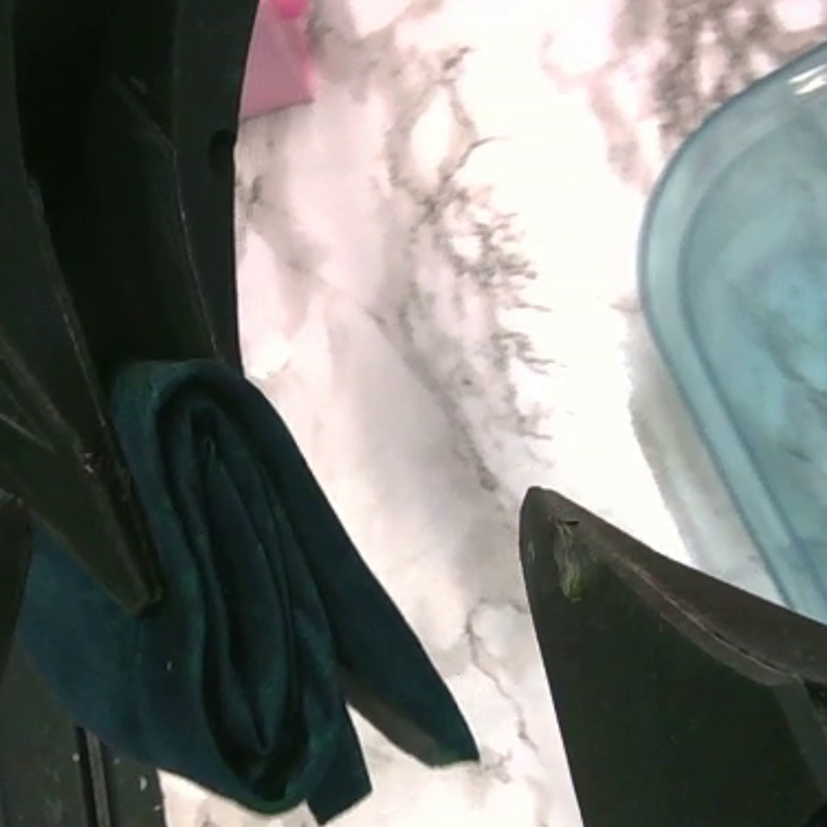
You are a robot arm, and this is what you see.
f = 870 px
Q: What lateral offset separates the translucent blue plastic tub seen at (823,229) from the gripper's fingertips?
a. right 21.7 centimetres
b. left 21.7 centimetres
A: a
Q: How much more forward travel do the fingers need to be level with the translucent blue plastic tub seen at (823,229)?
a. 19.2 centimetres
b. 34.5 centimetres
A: a
